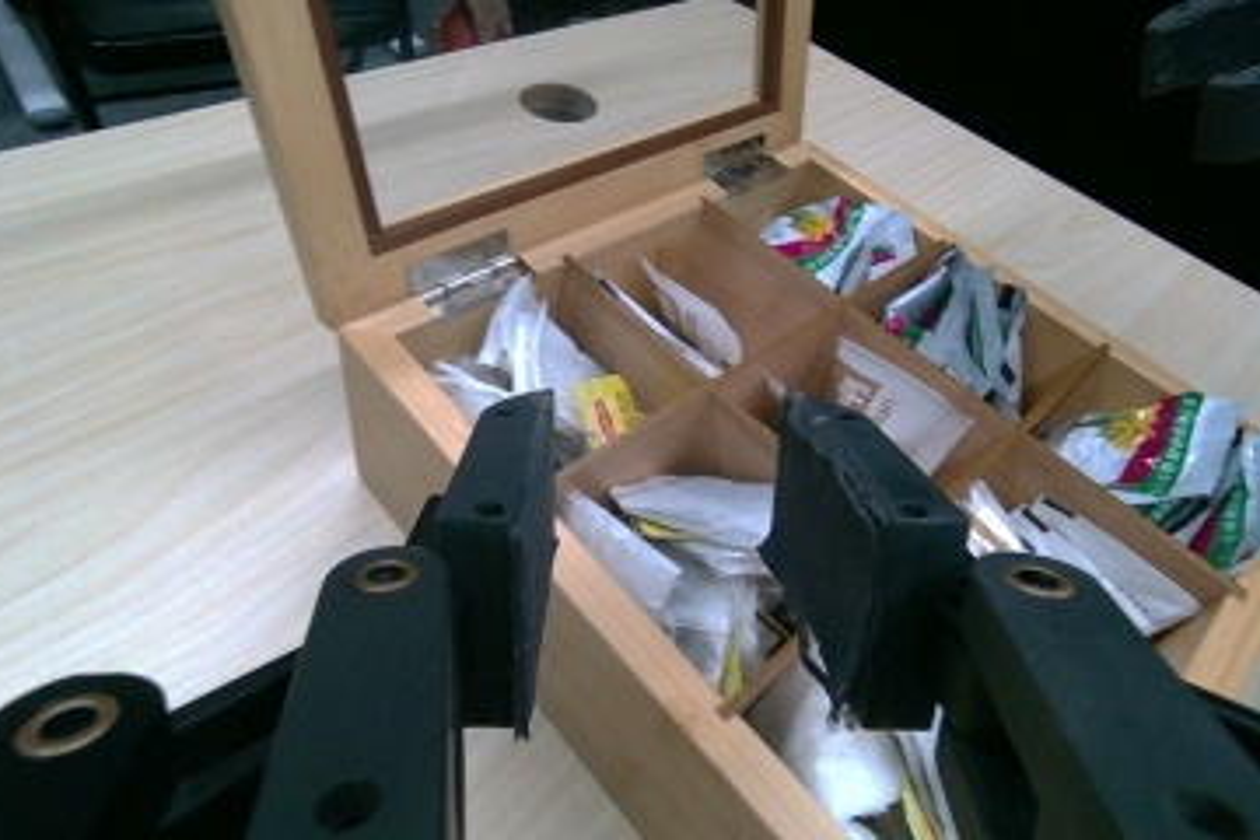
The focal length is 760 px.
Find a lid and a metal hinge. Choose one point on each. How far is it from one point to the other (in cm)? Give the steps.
Lid: at (509, 138), depth: about 24.9 cm
Metal hinge: at (463, 278), depth: about 24.6 cm
Difference across the image: about 4.9 cm
Depth difference = 24.9 - 24.6 = 0.3 cm
Distance = sqrt(difference across the image^2 + depth difference^2) = sqrt(4.9^2 + 0.3^2) = 4.9 cm
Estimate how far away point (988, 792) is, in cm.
6.6
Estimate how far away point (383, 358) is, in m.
0.22
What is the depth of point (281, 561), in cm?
25.3
